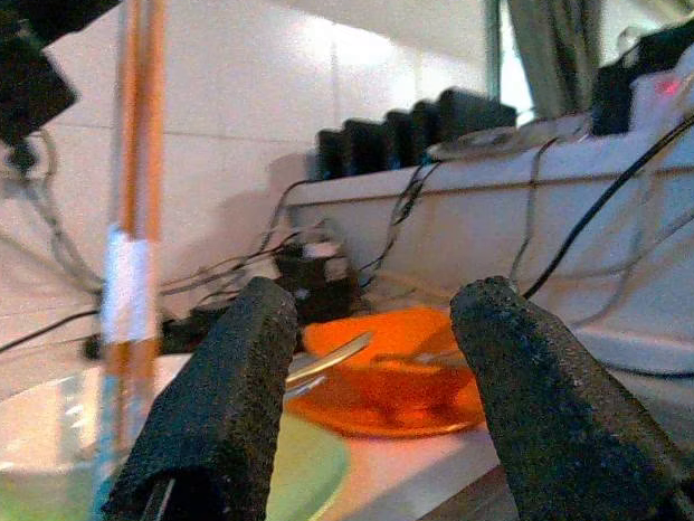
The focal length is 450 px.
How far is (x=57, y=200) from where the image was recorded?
2.152 ft

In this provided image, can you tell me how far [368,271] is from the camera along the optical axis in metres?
0.722

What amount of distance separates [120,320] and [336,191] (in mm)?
652

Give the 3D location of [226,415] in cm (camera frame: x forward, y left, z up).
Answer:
(6.2, 1.6, -2.1)

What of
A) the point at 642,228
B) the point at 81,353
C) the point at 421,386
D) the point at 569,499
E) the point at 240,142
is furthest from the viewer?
the point at 240,142

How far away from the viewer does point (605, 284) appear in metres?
0.434

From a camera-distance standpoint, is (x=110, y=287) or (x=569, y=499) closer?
(x=569, y=499)

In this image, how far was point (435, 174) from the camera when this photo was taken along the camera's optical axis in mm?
586

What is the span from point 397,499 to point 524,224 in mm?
332

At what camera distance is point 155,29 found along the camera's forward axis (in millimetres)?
153

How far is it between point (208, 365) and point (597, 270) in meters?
0.453

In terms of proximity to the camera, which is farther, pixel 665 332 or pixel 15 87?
pixel 665 332

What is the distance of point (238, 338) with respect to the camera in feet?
0.255

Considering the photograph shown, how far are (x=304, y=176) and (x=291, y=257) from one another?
9.36 inches

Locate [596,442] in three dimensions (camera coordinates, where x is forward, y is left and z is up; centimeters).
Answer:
(5.8, -3.2, -2.4)

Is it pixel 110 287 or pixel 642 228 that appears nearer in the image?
pixel 110 287

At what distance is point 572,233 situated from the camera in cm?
40.0

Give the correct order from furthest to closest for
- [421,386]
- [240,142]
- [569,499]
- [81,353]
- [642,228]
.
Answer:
1. [240,142]
2. [81,353]
3. [642,228]
4. [421,386]
5. [569,499]

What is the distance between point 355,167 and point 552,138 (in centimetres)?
37.1

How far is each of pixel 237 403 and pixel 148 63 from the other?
13.1 centimetres

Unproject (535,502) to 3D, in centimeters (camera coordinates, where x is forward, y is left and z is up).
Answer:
(6.9, -2.9, -3.7)

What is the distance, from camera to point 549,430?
6.6 cm

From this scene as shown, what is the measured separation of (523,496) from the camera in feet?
0.239
